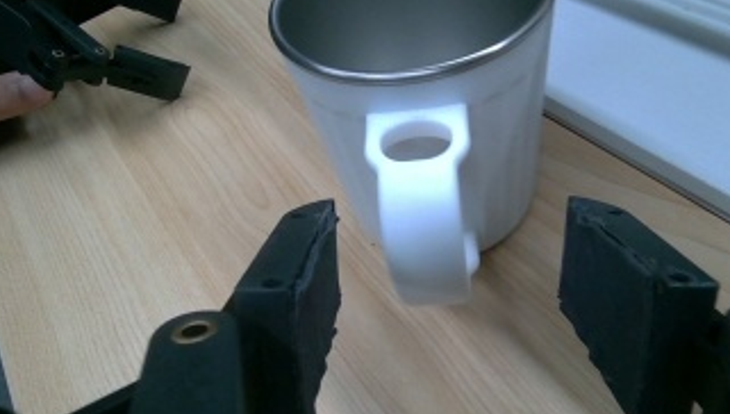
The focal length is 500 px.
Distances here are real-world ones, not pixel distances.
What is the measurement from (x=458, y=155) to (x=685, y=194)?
131 mm

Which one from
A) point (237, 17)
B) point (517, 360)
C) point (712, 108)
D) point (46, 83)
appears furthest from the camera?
point (237, 17)

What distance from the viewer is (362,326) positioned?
198 millimetres

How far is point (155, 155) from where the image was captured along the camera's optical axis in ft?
0.940

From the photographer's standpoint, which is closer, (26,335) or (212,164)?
(26,335)

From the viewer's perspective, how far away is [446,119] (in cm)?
13.1

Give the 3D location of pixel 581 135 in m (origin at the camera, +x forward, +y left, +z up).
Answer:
(0.226, -0.103, 0.034)

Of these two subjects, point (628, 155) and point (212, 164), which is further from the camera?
point (212, 164)

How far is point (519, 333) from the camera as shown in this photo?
0.181 meters

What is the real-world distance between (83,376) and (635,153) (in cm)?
24.9

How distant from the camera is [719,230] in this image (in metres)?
0.184

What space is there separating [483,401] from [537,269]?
0.056 metres

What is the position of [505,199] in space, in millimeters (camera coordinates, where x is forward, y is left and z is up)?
(181, -53, 3)

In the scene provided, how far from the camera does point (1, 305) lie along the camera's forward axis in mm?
246

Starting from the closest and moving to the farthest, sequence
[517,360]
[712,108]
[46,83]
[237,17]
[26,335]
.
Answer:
[517,360], [712,108], [26,335], [46,83], [237,17]

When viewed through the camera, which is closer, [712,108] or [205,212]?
[712,108]

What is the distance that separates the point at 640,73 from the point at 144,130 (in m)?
0.272

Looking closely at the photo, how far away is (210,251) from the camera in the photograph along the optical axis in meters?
0.237

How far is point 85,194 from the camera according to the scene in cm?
28.0

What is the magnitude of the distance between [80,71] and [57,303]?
121 millimetres

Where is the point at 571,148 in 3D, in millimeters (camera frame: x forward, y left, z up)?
(224, -98, 27)

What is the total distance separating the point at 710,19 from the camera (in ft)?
0.759

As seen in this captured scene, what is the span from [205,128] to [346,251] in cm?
12.7
